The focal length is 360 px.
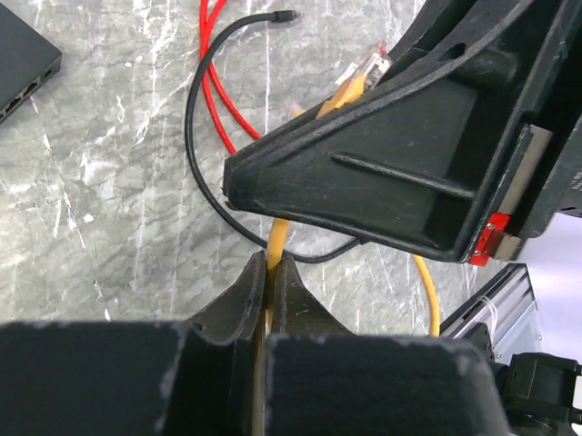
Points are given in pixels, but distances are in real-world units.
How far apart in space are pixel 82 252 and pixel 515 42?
0.854ft

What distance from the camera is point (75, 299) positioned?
23.6 centimetres

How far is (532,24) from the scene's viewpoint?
3.95 inches

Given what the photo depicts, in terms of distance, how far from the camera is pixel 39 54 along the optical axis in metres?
0.216

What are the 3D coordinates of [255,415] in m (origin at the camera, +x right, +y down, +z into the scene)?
(-0.007, 0.040, 0.072)

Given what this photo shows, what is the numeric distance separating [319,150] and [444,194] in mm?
46

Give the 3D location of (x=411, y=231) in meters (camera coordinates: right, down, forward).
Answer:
(0.043, 0.004, 0.126)

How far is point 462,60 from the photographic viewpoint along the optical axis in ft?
0.328

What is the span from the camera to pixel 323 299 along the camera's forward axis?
36.2 centimetres

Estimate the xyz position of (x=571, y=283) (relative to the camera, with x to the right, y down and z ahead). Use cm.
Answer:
(47.7, 10.8, 59.6)

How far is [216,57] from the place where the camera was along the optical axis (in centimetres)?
31.5

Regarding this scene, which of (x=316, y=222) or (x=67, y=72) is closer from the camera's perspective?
(x=316, y=222)

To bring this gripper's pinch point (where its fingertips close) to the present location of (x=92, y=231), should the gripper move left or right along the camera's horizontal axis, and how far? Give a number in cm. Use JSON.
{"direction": "left", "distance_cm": 13.1}

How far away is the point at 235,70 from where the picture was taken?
324 millimetres

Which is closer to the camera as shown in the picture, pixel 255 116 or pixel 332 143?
pixel 332 143

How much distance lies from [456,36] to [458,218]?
2.24 inches

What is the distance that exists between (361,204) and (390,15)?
1.506ft

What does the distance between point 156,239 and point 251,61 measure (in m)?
0.189

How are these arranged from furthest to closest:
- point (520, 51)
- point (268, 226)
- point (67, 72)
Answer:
point (268, 226)
point (67, 72)
point (520, 51)

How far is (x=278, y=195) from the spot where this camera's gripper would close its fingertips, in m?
0.043

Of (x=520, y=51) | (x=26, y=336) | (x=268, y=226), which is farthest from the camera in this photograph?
(x=268, y=226)

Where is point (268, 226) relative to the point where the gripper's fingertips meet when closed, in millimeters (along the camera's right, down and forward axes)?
(-14, -12, 182)

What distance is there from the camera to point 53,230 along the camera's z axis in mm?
232

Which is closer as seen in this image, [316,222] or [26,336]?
[26,336]

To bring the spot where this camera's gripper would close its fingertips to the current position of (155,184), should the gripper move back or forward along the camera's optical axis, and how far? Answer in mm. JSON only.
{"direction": "forward", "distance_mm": 125}

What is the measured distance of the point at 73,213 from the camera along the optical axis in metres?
0.240

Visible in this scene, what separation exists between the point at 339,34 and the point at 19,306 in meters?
0.402
